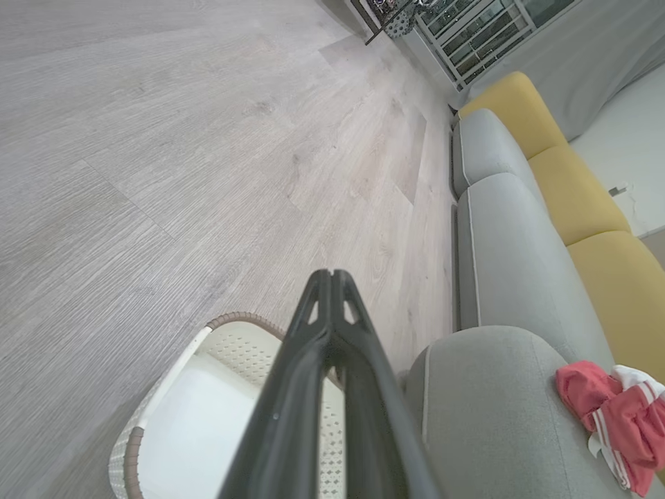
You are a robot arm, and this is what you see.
sensor-to-point at 98,404 distance: 16 inches
camera distance difference the point at 451,303 vs the point at 255,367: 32 inches
the clothing at pixel 623,419 depth from viewpoint: 20 inches
